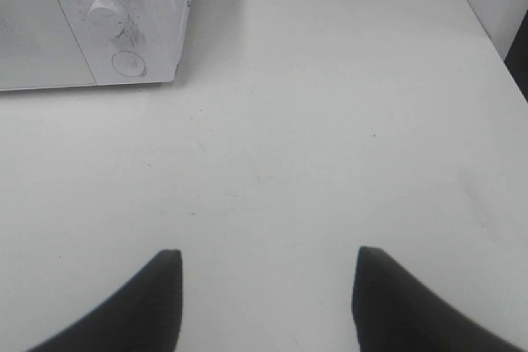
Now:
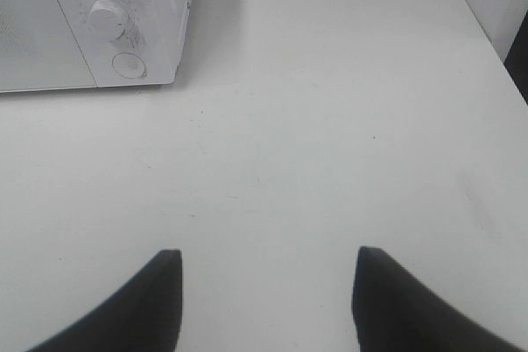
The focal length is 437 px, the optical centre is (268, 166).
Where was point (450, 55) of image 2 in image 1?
[450, 54]
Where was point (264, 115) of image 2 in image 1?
[264, 113]
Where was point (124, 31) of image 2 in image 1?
[124, 29]
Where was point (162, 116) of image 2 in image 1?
[162, 114]
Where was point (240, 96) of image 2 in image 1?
[240, 95]
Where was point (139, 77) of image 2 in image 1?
[139, 75]
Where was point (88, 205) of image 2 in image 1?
[87, 204]
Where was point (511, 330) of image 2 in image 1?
[511, 329]
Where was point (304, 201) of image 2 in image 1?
[304, 200]
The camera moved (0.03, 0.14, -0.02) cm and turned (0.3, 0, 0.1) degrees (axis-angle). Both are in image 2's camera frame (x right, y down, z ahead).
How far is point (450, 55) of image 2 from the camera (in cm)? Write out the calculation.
In image 1: (450, 54)
Lens distortion: small
Corrected for the turn = (450, 54) rotated by (-0.3, 0, -0.1) degrees = (450, 56)
Shift in y = 56 - 55 = 1 px, too small to triangulate
Depth by eye: about 56.1 cm
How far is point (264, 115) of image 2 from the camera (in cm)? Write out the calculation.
In image 1: (264, 113)
Lens distortion: small
Corrected for the turn = (264, 113) rotated by (-0.3, 0, -0.1) degrees = (264, 115)
Shift in x = 264 - 264 = 0 px, too small to triangulate
Depth by eye: about 50.8 cm
